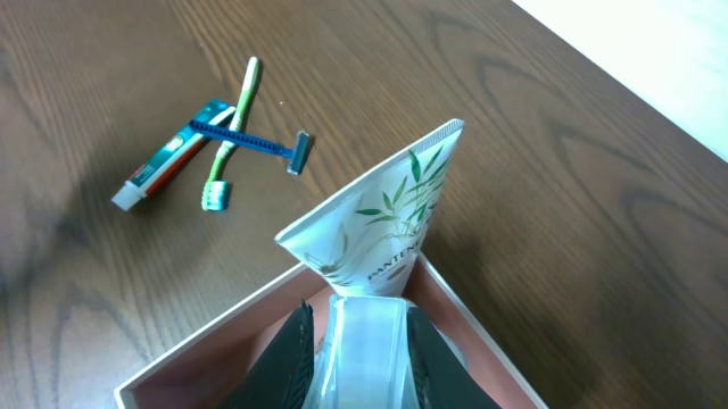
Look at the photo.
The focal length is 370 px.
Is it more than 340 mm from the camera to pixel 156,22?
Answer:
yep
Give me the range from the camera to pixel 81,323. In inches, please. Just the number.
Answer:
12.1
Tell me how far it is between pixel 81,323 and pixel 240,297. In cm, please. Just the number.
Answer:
13.4
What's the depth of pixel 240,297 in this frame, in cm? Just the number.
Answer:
31.5
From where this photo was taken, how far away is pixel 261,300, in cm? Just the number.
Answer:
23.5
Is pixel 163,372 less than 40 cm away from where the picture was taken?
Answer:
yep
